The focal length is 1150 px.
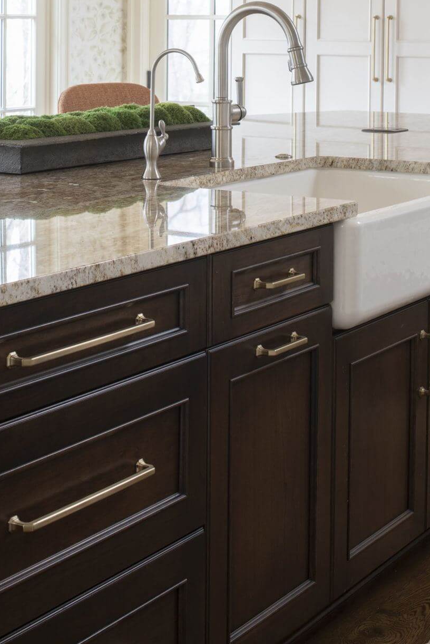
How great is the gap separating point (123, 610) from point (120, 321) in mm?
410

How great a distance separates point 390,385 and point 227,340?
0.60 meters

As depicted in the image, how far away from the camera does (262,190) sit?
259cm

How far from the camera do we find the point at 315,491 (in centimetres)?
206

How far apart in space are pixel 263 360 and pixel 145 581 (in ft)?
1.36

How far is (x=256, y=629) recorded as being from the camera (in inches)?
77.1

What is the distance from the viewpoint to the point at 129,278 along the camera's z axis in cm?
153

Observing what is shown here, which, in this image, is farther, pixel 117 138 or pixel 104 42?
pixel 104 42

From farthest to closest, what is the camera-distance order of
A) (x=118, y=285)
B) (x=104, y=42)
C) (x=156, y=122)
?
(x=104, y=42), (x=156, y=122), (x=118, y=285)

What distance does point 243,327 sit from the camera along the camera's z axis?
1813 mm

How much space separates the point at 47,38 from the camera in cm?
603

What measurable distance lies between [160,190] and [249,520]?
0.65 metres

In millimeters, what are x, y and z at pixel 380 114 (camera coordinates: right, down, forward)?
(574, -720, 3943)

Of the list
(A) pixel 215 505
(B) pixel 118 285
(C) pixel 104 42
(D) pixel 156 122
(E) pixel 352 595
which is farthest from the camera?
(C) pixel 104 42

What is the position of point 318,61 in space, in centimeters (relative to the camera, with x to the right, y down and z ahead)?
(49, -122, 535)

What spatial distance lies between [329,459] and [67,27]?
14.6 ft

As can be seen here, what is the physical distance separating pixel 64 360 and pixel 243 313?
1.43 ft

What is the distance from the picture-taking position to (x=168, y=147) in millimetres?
2703

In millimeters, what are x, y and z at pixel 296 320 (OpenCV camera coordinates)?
(139, -3, 1954)

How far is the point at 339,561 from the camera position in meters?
2.18

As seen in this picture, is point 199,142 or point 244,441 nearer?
point 244,441

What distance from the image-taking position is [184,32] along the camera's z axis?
6.21 metres

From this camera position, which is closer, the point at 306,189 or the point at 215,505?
the point at 215,505
